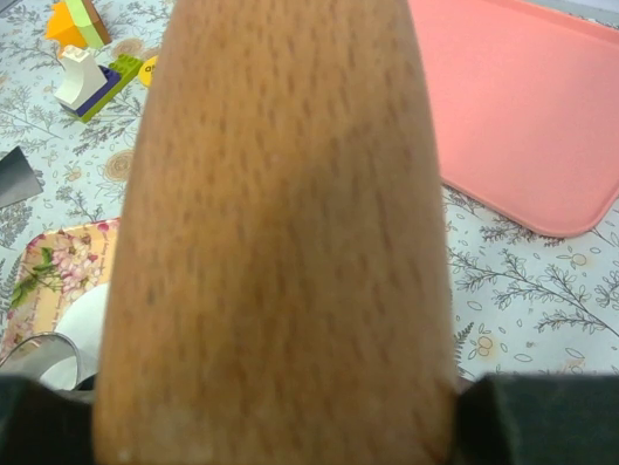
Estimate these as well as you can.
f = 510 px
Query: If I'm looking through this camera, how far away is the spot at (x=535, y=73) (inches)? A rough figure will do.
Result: around 18 inches
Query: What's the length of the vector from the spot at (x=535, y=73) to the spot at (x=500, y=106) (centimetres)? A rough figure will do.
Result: around 5 centimetres
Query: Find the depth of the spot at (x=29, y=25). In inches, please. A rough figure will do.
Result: around 26 inches
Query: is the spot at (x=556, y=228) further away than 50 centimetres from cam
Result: no
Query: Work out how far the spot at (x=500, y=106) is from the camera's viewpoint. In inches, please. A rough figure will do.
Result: around 18 inches
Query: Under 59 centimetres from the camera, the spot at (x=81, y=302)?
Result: yes
